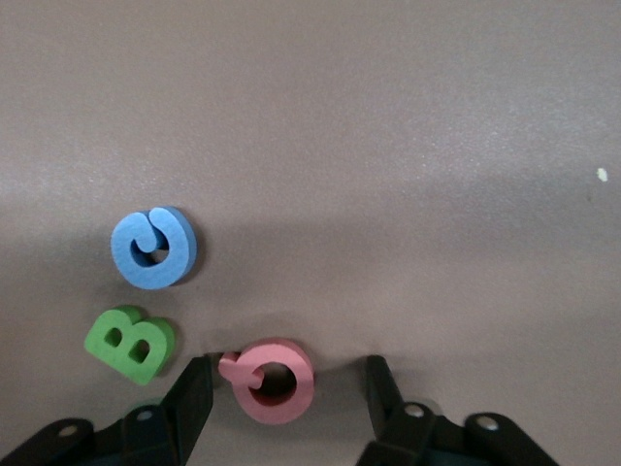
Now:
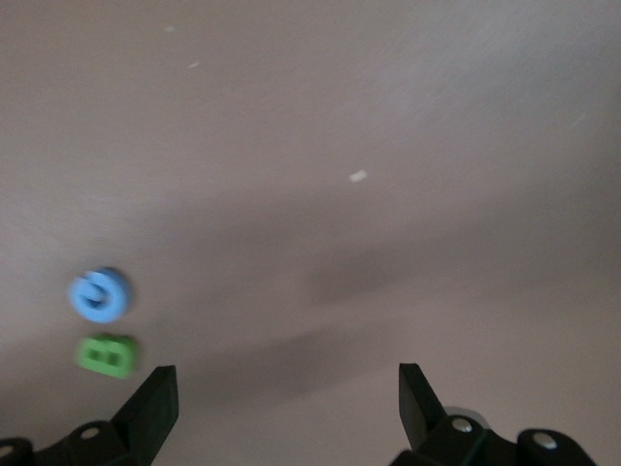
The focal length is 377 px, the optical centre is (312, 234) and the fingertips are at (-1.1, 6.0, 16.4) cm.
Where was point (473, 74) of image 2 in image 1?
out of view
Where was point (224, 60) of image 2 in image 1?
out of view
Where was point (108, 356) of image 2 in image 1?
[134, 343]
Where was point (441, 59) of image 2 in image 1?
out of view
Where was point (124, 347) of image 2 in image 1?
[160, 333]
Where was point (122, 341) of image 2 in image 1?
[160, 324]
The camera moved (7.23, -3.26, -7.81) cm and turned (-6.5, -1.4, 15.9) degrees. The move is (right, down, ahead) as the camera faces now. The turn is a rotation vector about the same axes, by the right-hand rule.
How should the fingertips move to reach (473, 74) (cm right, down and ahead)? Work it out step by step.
Same point in image 1: out of view, so can't triangulate
Depth ≈ 19.8 cm
Right of the camera = (x - centre x) × depth / focal length = (473 - 312) × 19.8 / 377 = 8.5 cm
Down from the camera = (y - centre y) × depth / focal length = (74 - 234) × 19.8 / 377 = -8.4 cm
From the fingertips = (right, down, depth) - fingertips = (8.5, -8.4, 19.8) - (-1.1, 6.0, 16.4) = (9.6, -14.4, 3.4) cm
Between the fingers? no
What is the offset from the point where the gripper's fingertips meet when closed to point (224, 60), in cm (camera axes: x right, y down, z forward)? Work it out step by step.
Same point in image 1: out of view, so can't triangulate
Depth ≈ 20.2 cm
Right of the camera = (x - centre x) × depth / focal length = (224 - 312) × 20.2 / 377 = -4.7 cm
Down from the camera = (y - centre y) × depth / focal length = (60 - 234) × 20.2 / 377 = -9.3 cm
From the fingertips = (right, down, depth) - fingertips = (-4.7, -9.3, 20.2) - (-1.1, 6.0, 16.4) = (-3.6, -15.3, 3.8) cm
Between the fingers? no
